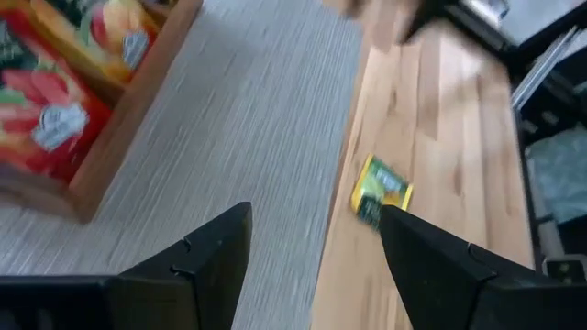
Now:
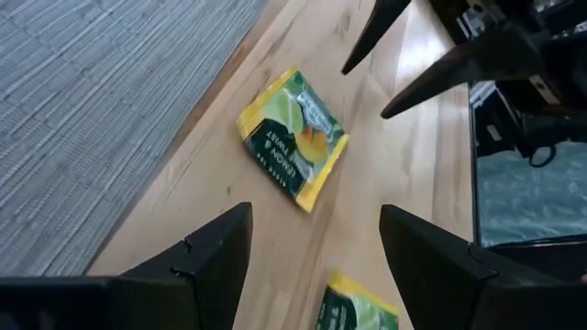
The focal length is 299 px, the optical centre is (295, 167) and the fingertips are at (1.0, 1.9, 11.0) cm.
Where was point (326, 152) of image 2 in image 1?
[400, 201]
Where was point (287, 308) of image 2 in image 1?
[397, 299]
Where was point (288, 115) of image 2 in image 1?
[375, 189]
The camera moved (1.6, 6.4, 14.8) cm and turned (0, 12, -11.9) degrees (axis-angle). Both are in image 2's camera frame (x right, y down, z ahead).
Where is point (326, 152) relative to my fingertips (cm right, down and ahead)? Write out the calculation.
Match in image 1: (400, 201)
Lens distortion: small
Corrected for the turn = (400, 201) rotated by (0, -12, 11.9) degrees = (325, 213)
Parallax in y = 213 - 152 = 61 px
Pixels from centre = 213 - 167 = 46 px
Depth = (focal length · move down - pixels from centre · move ahead) / parallax = (299 · 6.4 - 46 · 14.8) / 61 = (1913.6 - 680.8) / 61 = 1232.8 / 61 = 20.2 cm
Right of the camera = (x - centre x) · depth / focal length = (326 - 295) · 20.2 / 299 = 2.1 cm
Down from the camera = (y - centre y) · depth / focal length = (152 - 167) · 20.2 / 299 = -1.0 cm
From the fingertips = (right, down, depth) - fingertips = (2.1, -1.0, 20.2) - (1.0, 1.9, 11.0) = (1.1, -2.9, 9.2) cm
If I closed now, would that point be between the fingertips? no
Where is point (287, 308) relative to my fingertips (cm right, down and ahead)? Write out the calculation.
Match in image 1: (397, 299)
Lens distortion: small, but the point shifts too little to triangulate reliably
Depth by eye ≈ 15.2 cm
Right of the camera = (x - centre x) · depth / focal length = (287 - 295) · 15.2 / 299 = -0.4 cm
Down from the camera = (y - centre y) · depth / focal length = (308 - 167) · 15.2 / 299 = 7.2 cm
From the fingertips = (right, down, depth) - fingertips = (-0.4, 7.2, 15.2) - (1.0, 1.9, 11.0) = (-1.4, 5.3, 4.2) cm
If I closed now, would that point be between the fingertips? no
